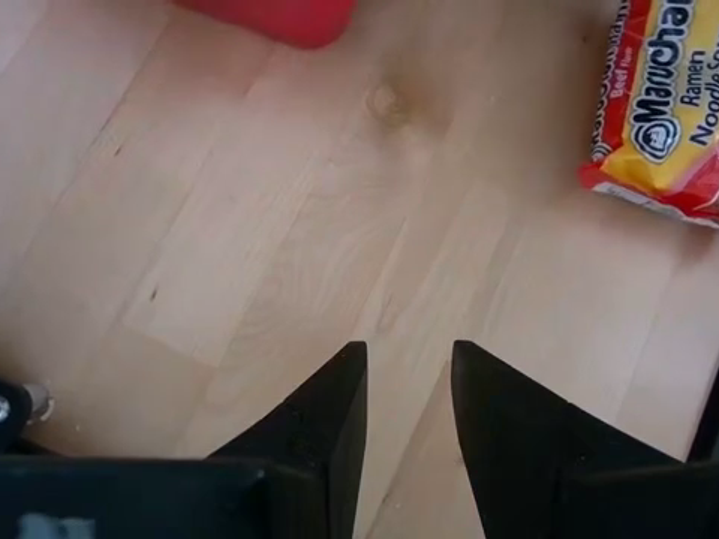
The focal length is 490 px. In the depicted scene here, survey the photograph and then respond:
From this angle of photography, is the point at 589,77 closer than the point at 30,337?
No

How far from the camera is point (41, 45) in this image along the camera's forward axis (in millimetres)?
214

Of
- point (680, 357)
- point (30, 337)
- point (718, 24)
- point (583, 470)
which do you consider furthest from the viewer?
point (680, 357)

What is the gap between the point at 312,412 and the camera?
0.230ft

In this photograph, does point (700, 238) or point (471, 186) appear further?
point (700, 238)

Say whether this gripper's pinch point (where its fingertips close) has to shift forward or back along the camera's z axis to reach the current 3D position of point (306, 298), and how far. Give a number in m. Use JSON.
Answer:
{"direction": "forward", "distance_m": 0.112}

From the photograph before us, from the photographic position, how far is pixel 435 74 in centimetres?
24.4

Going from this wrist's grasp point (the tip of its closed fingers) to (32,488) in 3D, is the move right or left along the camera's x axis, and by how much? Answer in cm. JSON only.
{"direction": "left", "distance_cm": 3.5}

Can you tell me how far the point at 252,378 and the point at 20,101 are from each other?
0.514 feet

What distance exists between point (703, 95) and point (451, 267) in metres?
0.137

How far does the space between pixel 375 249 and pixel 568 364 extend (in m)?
0.113

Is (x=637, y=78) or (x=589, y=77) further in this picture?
(x=589, y=77)

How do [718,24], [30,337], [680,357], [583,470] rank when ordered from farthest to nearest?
[680,357]
[718,24]
[30,337]
[583,470]

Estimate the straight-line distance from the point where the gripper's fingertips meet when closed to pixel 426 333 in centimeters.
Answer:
12.2

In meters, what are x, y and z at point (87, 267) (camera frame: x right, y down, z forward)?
(-0.116, -0.001, 0.207)

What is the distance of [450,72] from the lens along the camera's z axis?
0.246 metres

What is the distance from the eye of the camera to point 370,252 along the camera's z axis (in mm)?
229

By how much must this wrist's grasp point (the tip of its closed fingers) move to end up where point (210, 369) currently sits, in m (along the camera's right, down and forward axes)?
(-0.076, 0.023, 0.102)

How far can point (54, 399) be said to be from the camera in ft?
0.653

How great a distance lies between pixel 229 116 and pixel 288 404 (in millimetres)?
183

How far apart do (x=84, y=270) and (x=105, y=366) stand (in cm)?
4.2

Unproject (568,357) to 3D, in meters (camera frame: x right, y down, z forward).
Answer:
(0.104, 0.044, 0.240)

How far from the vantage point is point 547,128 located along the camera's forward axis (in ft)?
0.827

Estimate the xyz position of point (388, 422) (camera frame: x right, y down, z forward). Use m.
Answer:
(0.013, 0.070, 0.221)

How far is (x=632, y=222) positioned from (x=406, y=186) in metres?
0.125

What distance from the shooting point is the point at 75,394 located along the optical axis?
200 mm

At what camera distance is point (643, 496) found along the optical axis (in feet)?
0.142
